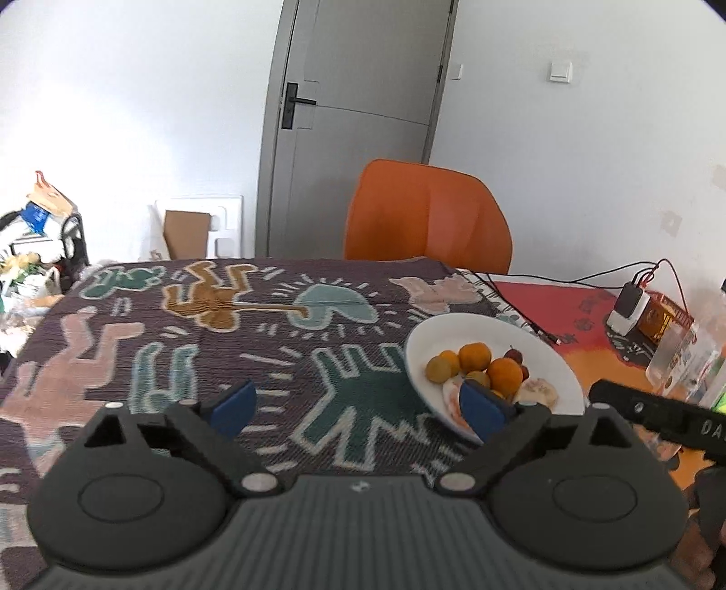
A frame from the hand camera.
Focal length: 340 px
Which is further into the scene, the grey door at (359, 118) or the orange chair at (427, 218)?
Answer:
grey door
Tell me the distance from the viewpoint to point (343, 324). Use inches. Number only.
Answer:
16.1
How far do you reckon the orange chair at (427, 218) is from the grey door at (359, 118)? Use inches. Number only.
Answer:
38.3
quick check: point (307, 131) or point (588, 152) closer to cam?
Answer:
point (588, 152)
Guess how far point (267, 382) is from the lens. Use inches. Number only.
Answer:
12.1
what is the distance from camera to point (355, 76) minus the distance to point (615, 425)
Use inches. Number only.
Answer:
51.8
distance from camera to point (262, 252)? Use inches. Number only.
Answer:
68.4
